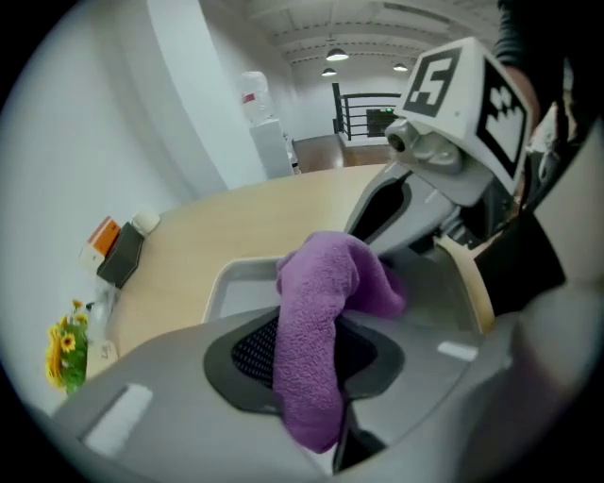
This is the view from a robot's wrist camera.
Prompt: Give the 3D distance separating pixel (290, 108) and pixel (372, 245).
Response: about 4368 mm

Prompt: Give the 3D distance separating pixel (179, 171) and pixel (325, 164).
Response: about 2048 mm

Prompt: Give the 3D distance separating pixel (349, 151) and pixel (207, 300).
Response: about 2957 mm

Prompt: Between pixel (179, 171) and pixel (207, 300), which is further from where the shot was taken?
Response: pixel (179, 171)

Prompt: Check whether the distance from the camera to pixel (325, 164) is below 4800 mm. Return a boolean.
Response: true

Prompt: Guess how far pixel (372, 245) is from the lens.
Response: about 106 mm

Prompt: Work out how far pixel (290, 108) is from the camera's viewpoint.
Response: about 2877 mm

